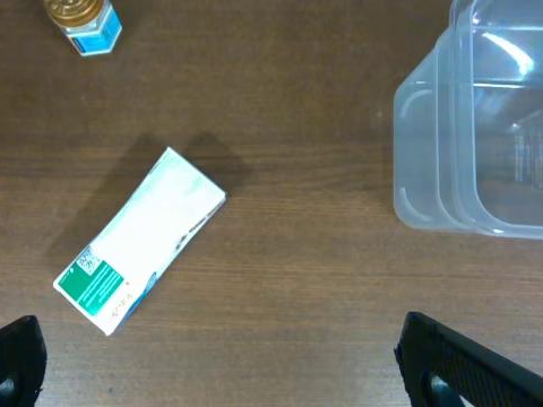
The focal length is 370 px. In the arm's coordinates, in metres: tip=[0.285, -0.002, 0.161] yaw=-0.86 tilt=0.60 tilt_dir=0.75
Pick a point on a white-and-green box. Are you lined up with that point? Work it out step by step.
White-and-green box: pixel (112, 275)
Spot straight below the gripper: (228, 286)
Gap right in the image ≈ -0.074 m
Gap up in the image ≈ 0.008 m
Image right, in the arm's axes = (cos(yaw), sin(yaw)) = (cos(-0.86), sin(-0.86)) = (0.652, -0.758)
Image up, in the arm's axes = (-sin(yaw), cos(yaw)) = (0.758, 0.652)
Move = gap right · image right + gap up · image up = -0.074 · (0.652, -0.758) + 0.008 · (0.758, 0.652) = (-0.042, 0.061) m
New position = tip + move = (0.285, -0.002) + (-0.042, 0.061) = (0.243, 0.059) m
Distance to move = √((-0.042)² + 0.061²) = 0.074 m
Lined up (within 0.02 m)? 0.074 ≥ 0.02, so no
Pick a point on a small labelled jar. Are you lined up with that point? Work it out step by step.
Small labelled jar: pixel (84, 17)
Spot straight below the gripper: (228, 286)
Gap right in the image ≈ -0.100 m
Gap up in the image ≈ 0.180 m
Image right, in the arm's axes = (cos(yaw), sin(yaw)) = (cos(-0.86), sin(-0.86)) = (0.652, -0.758)
Image up, in the arm's axes = (-sin(yaw), cos(yaw)) = (0.758, 0.652)
Move = gap right · image right + gap up · image up = -0.100 · (0.652, -0.758) + 0.180 · (0.758, 0.652) = (0.071, 0.193) m
New position = tip + move = (0.285, -0.002) + (0.071, 0.193) = (0.356, 0.191) m
Distance to move = √(0.071² + 0.193²) = 0.206 m
Lined up (within 0.02 m)? 0.206 ≥ 0.02, so no
